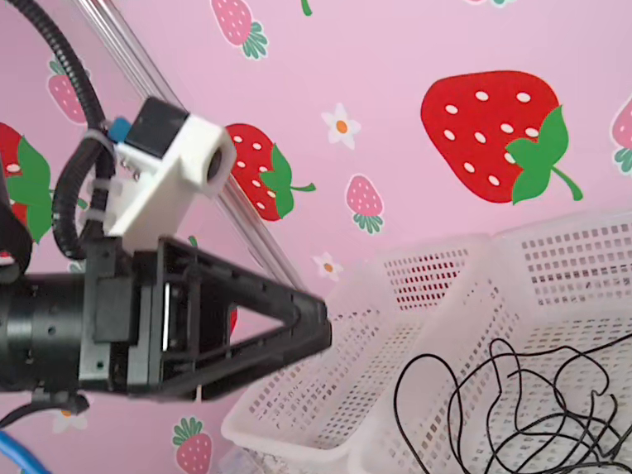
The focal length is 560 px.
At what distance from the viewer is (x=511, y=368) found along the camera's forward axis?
599 mm

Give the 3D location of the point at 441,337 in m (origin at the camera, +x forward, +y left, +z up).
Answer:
(0.571, -0.135, -0.101)

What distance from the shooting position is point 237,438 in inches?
25.31

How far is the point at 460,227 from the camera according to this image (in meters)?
0.793

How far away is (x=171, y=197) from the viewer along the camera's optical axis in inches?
11.91

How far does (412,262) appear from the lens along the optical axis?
79.9 centimetres

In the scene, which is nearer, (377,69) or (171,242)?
(171,242)

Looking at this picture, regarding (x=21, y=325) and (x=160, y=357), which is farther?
(x=21, y=325)

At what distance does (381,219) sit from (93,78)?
479 millimetres

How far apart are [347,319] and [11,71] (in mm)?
560

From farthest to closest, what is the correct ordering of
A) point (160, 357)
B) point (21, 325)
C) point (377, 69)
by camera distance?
point (377, 69), point (21, 325), point (160, 357)

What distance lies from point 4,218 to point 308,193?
26.37 inches

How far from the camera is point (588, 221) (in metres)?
0.568

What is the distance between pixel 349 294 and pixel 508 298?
266mm

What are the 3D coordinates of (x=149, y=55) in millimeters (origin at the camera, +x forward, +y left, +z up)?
(960, 254, 258)

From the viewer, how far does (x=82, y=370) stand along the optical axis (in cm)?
23.9

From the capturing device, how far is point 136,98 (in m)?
0.964

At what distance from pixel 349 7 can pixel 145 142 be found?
0.485 m

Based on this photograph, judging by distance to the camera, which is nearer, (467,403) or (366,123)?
(467,403)

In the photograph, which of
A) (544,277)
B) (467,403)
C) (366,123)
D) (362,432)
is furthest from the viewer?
(366,123)

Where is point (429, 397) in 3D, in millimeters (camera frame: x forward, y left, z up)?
(538, -117, -153)

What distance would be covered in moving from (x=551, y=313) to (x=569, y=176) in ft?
0.514

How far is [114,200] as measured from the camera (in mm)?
305
